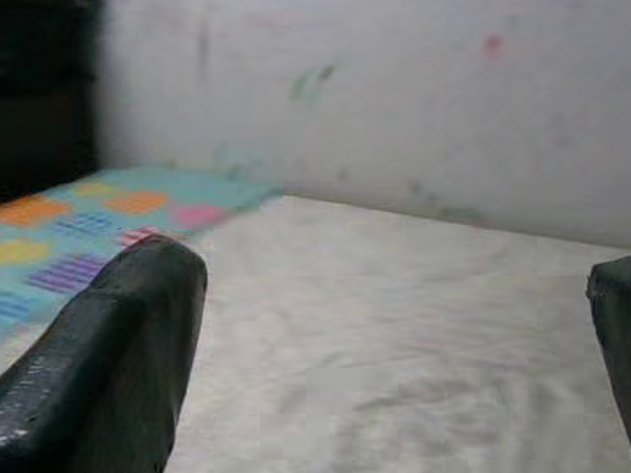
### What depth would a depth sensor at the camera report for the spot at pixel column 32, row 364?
0.063 meters

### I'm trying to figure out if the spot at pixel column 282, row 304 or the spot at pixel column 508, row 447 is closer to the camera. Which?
The spot at pixel column 508, row 447

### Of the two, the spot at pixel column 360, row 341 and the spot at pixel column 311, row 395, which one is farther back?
The spot at pixel column 360, row 341

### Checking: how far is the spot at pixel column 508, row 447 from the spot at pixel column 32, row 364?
0.679 meters

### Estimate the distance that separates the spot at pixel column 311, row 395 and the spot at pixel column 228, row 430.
0.113 meters

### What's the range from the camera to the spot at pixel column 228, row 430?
0.685 meters

